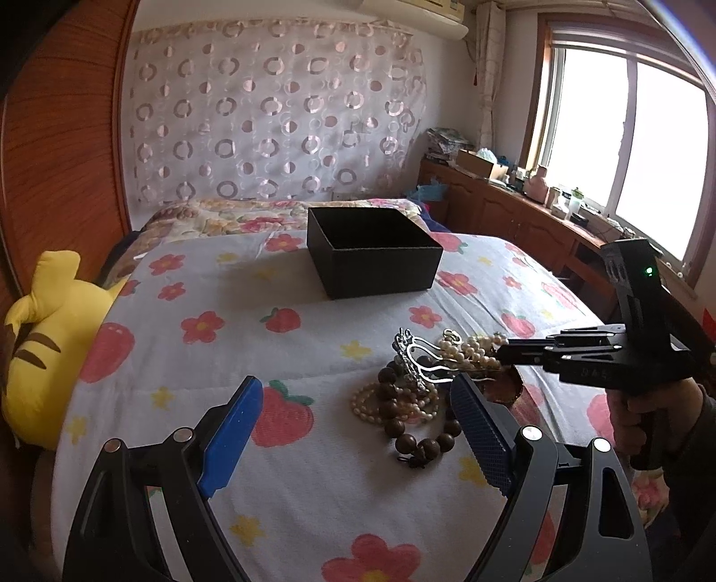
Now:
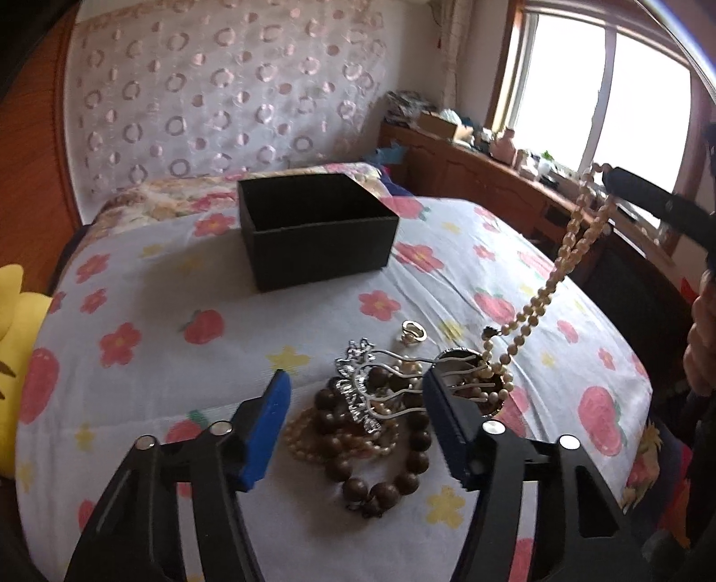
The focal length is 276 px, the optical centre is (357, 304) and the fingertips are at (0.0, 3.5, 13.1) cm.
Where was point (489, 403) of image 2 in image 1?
[507, 390]
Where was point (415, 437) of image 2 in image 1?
[449, 410]
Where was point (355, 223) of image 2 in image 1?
[410, 250]
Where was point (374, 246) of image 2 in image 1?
[423, 270]
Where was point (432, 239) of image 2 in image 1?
[468, 269]
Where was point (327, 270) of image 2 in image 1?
[385, 286]
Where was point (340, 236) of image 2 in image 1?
[399, 259]
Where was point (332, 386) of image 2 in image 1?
[391, 366]
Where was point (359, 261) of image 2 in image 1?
[410, 282]
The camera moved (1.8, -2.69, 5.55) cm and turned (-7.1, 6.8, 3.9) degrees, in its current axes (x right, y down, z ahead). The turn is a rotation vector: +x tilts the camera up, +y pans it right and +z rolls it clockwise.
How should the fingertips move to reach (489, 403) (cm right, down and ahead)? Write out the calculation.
In image 1: (507, 390)
Lens distortion: large, but it has little effect on this depth
Without the rotation = (507, 390) rotated by (7.1, -6.8, -3.9) degrees = (467, 342)
Shift in y = 342 − 403 = -61 px
Pixels from centre = 342 − 304 = 38 px
Depth = (focal length × move down − pixels from centre × move ahead) ÷ shift = (276 × (-2.69) − 38 × 5.55) ÷ (-61) = (-742.44 − 210.9) ÷ (-61) = -953.34 ÷ (-61) = 15.6 cm
Right of the camera ≈ 8.5 cm
Down from the camera ≈ 6.4 cm
From the fingertips = (right, down, depth) − fingertips = (8.5, 6.4, 15.6) − (0.0, 3.5, 13.1) = (8.5, 2.9, 2.5) cm
Between the fingers? no
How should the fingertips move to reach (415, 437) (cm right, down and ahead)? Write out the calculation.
In image 1: (449, 410)
Lens distortion: large, but it has little effect on this depth
Without the rotation = (449, 410) rotated by (7.1, -6.8, -3.9) degrees = (417, 365)
Shift in y = 365 − 437 = -72 px
Pixels from centre = 365 − 304 = 61 px
Depth = (focal length × move down − pixels from centre × move ahead) ÷ shift = (276 × (-2.69) − 61 × 5.55) ÷ (-72) = (-742.44 − 338.55) ÷ (-72) = -1080.99 ÷ (-72) = 15.0 cm
Right of the camera ≈ 3.5 cm
Down from the camera ≈ 8.0 cm
From the fingertips = (right, down, depth) − fingertips = (3.5, 8.0, 15.0) − (0.0, 3.5, 13.1) = (3.5, 4.5, 1.9) cm
Between the fingers? no
